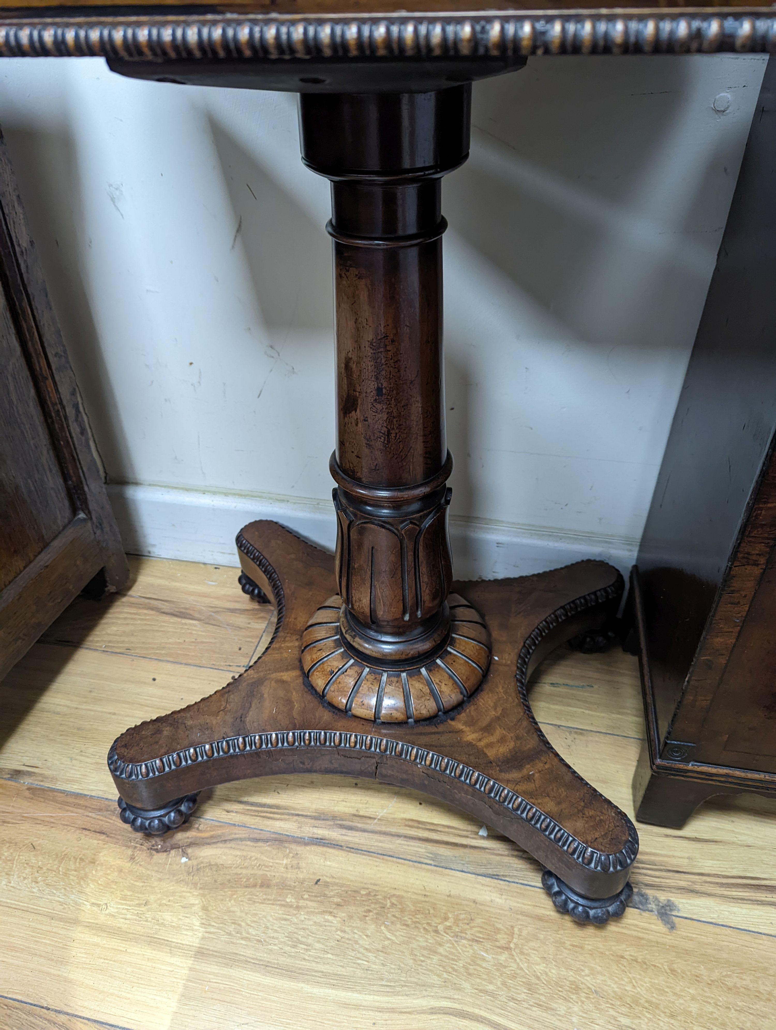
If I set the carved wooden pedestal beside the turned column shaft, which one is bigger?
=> carved wooden pedestal
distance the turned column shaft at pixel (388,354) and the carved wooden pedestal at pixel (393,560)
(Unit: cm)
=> 21.3
